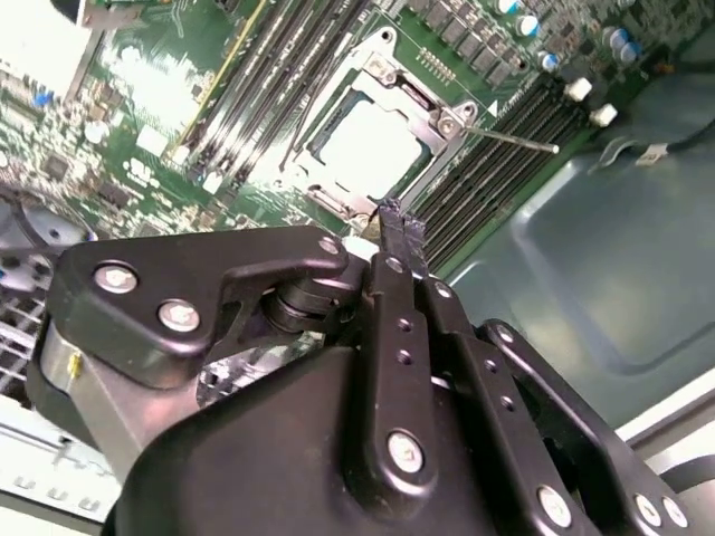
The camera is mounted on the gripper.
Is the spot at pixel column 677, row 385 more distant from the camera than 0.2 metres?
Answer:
no
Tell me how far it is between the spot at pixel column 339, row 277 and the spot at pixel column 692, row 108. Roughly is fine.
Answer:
I'd say 19 centimetres.
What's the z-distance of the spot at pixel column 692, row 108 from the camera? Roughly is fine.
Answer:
Somewhere near 19 centimetres.
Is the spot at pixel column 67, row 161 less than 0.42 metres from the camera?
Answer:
yes
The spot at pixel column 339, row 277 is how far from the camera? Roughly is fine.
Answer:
Somewhere near 11 centimetres.
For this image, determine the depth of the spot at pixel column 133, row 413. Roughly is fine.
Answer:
Maybe 6 centimetres.
